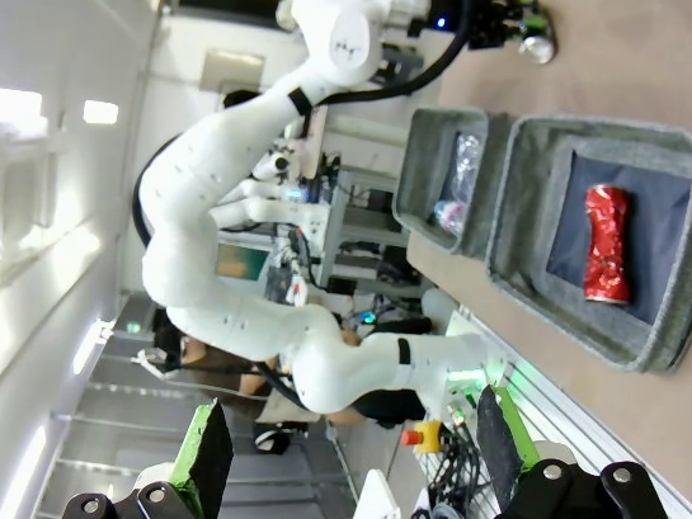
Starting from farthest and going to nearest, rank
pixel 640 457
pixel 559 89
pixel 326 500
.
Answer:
pixel 326 500
pixel 559 89
pixel 640 457

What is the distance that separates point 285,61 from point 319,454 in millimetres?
4277

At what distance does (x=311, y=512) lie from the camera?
329.2 cm

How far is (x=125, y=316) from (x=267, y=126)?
470.8cm

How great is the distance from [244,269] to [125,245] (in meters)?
2.600

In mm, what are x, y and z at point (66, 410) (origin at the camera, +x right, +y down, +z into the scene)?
(-2246, 1188, 3123)

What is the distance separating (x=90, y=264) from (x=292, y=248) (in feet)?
7.455

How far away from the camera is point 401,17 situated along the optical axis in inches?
22.20

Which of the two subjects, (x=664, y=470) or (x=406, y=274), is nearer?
(x=664, y=470)

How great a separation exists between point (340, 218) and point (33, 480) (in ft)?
8.791

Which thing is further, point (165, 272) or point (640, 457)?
point (165, 272)

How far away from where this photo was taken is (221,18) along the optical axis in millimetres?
4704

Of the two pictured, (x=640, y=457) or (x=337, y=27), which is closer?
(x=640, y=457)

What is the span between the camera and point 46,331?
2.805 m

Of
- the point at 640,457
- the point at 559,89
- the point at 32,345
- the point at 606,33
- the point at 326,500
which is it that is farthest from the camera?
the point at 326,500

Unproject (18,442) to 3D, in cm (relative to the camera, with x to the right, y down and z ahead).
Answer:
(-206.3, 112.2, 224.0)

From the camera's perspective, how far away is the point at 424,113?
2.806 ft

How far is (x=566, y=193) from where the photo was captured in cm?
54.7

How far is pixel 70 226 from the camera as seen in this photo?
10.335ft

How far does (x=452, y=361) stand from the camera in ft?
2.942

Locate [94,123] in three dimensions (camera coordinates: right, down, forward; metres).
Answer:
(-2.068, -1.151, 3.354)

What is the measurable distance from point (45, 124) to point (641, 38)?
3063 millimetres

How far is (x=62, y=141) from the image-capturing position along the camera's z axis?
2.754 meters
